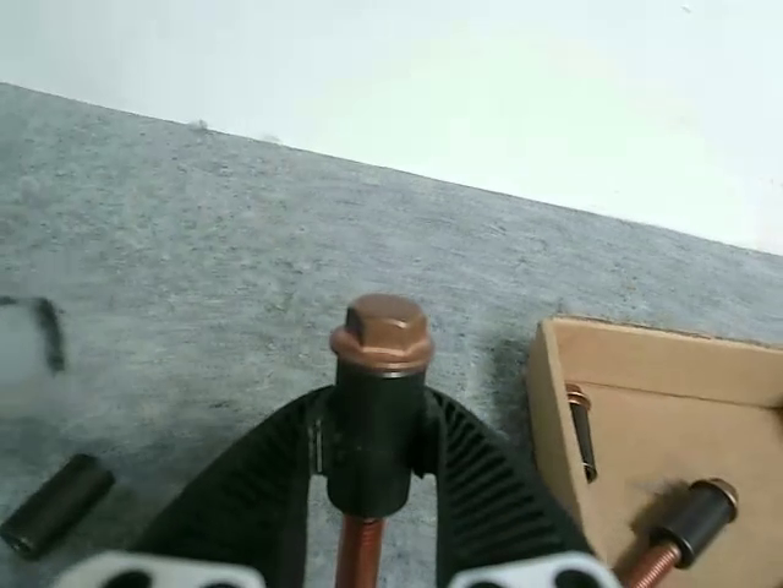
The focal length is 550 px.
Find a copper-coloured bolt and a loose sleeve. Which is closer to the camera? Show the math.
Copper-coloured bolt: at (382, 332), depth ≈ 11.0 cm
Loose sleeve: at (55, 505), depth ≈ 18.6 cm
Compare the depths: 11.0 < 18.6
Closer to the camera: copper-coloured bolt
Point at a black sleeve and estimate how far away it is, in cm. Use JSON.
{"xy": [370, 447], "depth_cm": 11.4}
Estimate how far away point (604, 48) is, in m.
0.367
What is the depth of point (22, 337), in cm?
25.7
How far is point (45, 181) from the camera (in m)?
0.360
